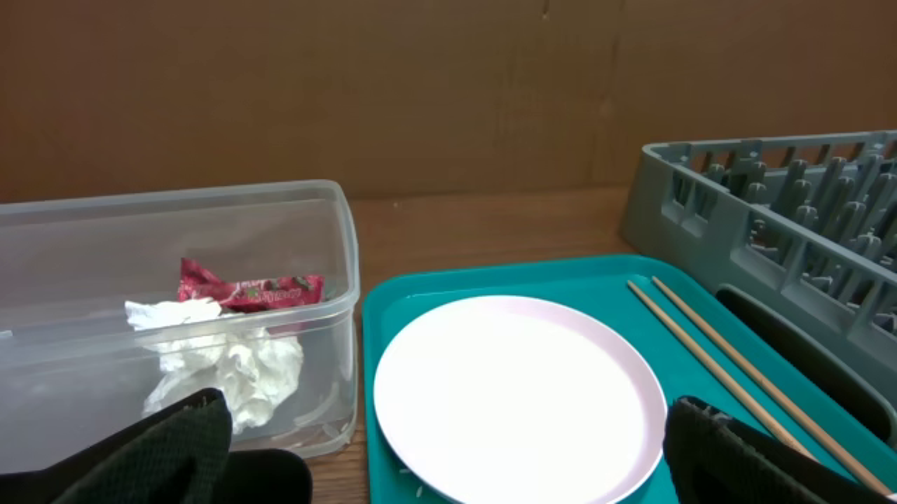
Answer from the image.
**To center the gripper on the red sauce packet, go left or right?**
Left

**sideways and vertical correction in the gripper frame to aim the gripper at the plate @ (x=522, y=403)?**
Right 0.048 m, down 0.151 m

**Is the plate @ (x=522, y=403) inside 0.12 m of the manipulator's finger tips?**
Nope

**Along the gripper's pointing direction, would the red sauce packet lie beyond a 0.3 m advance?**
Nope

